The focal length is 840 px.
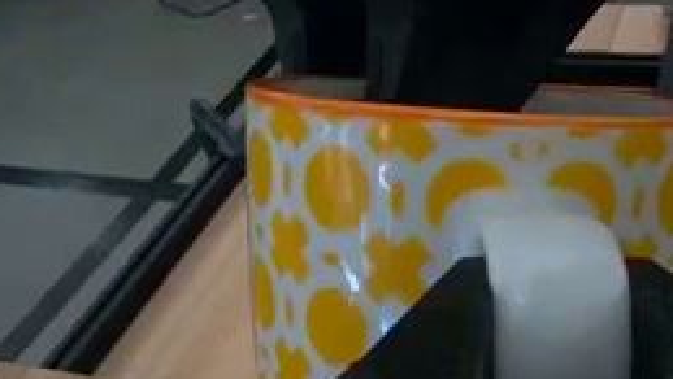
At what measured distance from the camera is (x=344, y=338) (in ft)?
0.411

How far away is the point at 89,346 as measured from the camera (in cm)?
53.8

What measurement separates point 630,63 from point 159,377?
1.338 feet

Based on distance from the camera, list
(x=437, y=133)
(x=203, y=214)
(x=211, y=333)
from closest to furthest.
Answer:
(x=437, y=133) → (x=211, y=333) → (x=203, y=214)

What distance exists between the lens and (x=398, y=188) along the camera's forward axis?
0.115m

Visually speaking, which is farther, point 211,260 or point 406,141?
point 211,260

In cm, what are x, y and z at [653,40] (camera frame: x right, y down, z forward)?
(26.5, -12.5, 66.9)

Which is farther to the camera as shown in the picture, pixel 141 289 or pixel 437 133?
pixel 141 289

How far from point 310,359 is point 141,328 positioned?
0.442 meters

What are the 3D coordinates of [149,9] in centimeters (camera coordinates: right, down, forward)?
(-61.9, -61.6, 299.1)

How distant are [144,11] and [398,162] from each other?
3001 mm

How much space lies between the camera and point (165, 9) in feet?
9.731

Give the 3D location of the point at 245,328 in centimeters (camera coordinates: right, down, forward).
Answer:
(-5.2, 8.4, 53.1)

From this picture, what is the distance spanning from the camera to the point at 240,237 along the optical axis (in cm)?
60.3

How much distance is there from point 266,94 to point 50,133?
2.504 metres

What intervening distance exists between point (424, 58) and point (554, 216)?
0.059 metres

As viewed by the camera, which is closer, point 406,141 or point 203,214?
point 406,141

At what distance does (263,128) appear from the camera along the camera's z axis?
0.136 metres

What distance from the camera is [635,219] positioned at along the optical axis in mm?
113

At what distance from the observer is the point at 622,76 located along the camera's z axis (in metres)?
0.627

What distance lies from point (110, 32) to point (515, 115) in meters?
2.950

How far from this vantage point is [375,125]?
115mm

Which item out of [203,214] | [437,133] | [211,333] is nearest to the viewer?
[437,133]
